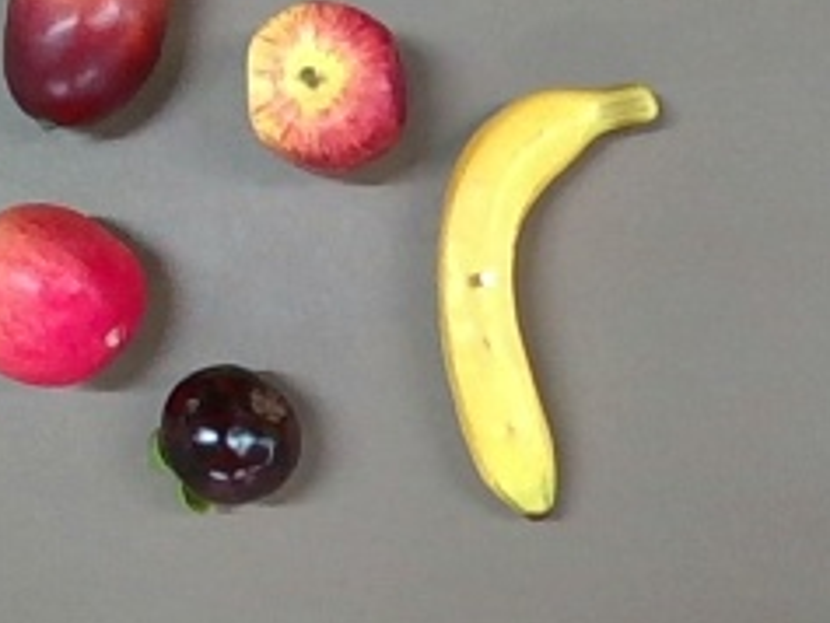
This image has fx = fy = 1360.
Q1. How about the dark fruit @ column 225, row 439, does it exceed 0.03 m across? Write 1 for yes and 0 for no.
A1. 1

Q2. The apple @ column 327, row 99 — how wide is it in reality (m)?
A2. 0.062 m

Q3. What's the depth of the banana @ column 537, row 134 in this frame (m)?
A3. 0.577 m

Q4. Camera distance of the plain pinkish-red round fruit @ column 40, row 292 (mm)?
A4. 555 mm

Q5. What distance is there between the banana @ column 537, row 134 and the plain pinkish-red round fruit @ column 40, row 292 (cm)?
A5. 21.6 cm

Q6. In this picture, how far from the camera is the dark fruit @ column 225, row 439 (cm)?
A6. 57.1 cm

